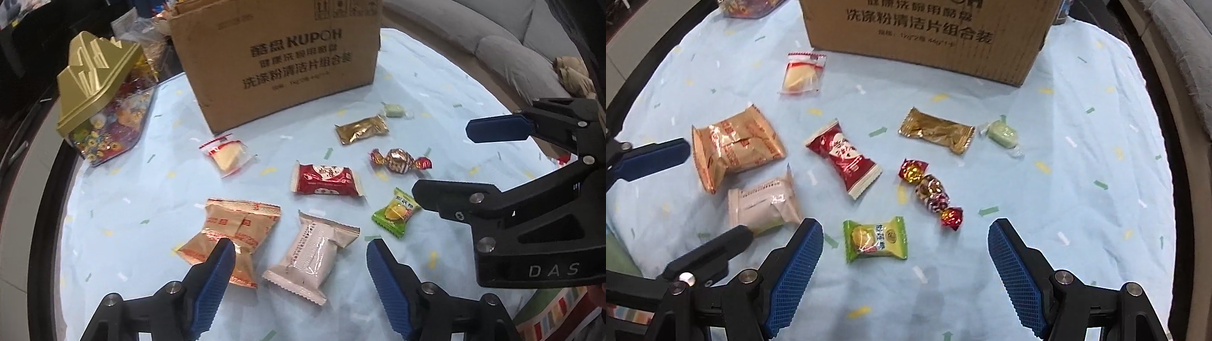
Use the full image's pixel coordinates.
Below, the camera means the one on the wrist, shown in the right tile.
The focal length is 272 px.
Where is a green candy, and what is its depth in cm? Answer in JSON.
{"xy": [876, 240], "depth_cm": 17.1}
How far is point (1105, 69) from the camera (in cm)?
28.8
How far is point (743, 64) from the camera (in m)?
0.274
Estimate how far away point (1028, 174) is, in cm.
21.2
